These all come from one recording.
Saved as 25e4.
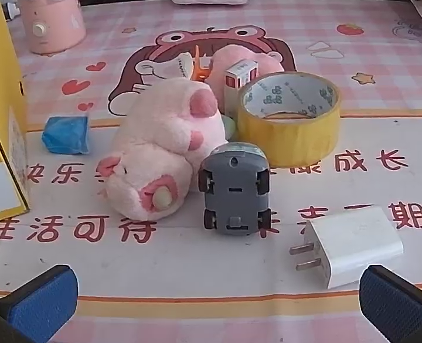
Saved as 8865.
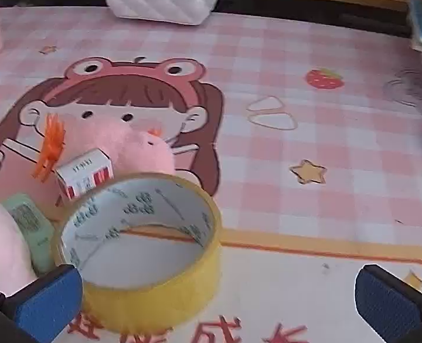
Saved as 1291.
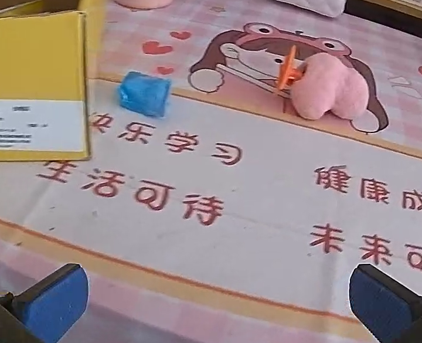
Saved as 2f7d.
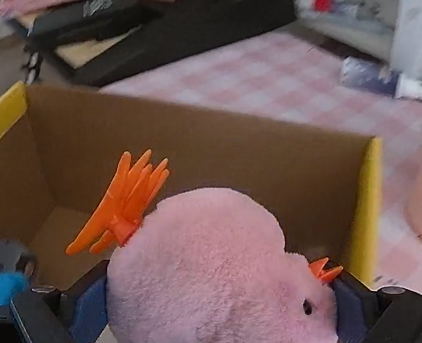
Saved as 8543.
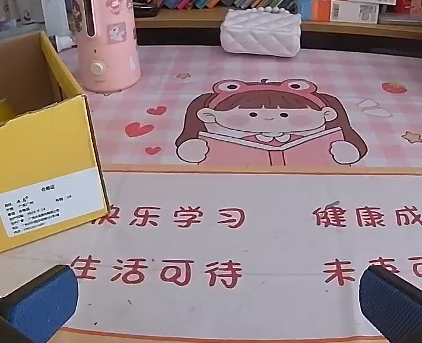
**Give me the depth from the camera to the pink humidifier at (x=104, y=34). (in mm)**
about 530 millimetres

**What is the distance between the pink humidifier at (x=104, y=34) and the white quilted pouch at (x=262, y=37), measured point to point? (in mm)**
about 238 millimetres

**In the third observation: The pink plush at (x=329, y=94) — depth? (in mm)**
about 373 millimetres

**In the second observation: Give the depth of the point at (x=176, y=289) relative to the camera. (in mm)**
about 202 millimetres

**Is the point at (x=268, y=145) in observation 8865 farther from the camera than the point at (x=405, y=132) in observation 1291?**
no

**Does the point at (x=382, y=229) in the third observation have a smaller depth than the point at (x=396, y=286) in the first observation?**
no

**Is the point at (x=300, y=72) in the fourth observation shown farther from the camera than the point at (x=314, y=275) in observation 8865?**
yes

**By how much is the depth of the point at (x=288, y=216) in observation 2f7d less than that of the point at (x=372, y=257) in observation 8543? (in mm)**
51 millimetres

